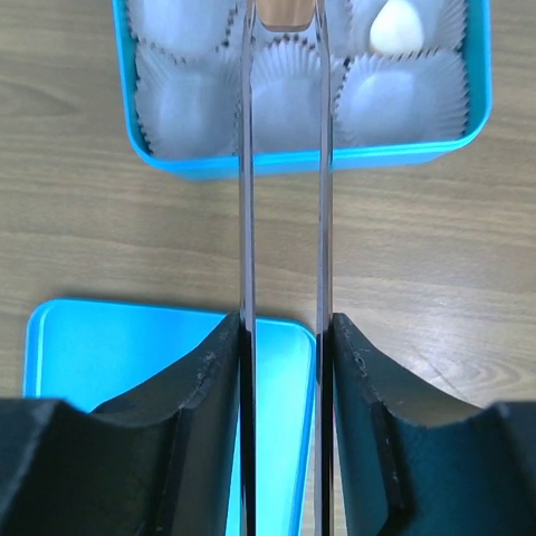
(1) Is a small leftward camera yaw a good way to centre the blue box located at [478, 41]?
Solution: no
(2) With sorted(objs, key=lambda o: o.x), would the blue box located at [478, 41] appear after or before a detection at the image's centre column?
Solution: after
